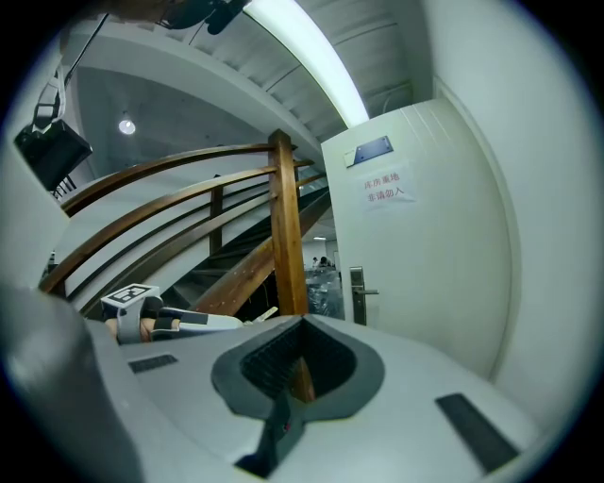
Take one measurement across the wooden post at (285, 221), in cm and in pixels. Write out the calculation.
True span ~ 18.3 cm
Edge pixels: (272, 223), (298, 221)
Span in pixels = sqrt((298 - 272)**2 + (223 - 221)**2) = 26 px
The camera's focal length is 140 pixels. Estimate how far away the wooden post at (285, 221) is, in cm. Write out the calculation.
Depth = focal length * true span / span in pixels = 140 * 18.3 / 26 = 98.5 cm
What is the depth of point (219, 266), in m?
1.298
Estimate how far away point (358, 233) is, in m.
0.724
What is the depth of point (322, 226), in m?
3.925
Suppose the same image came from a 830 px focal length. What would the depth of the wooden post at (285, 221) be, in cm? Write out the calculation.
Depth = focal length * true span / span in pixels = 830 * 18.3 / 26 = 584.2 cm
